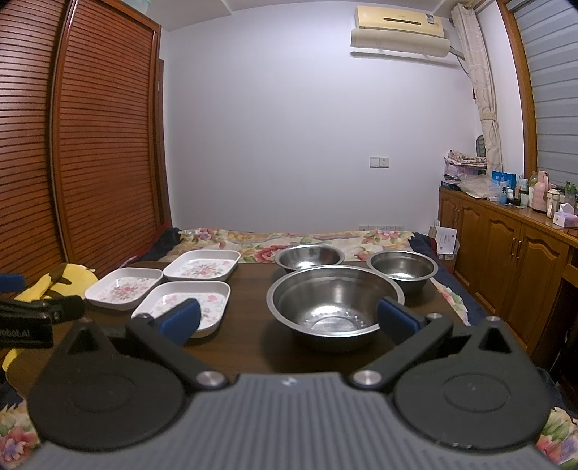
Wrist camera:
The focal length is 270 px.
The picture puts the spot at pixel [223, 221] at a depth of two thousand three hundred thirty millimetres.
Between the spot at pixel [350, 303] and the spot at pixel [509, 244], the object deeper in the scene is the spot at pixel [509, 244].
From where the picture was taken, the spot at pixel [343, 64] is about one thousand eight hundred thirty-seven millimetres away.
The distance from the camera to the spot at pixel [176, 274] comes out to five hundred seven millimetres.
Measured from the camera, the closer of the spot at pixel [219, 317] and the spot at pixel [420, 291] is the spot at pixel [219, 317].
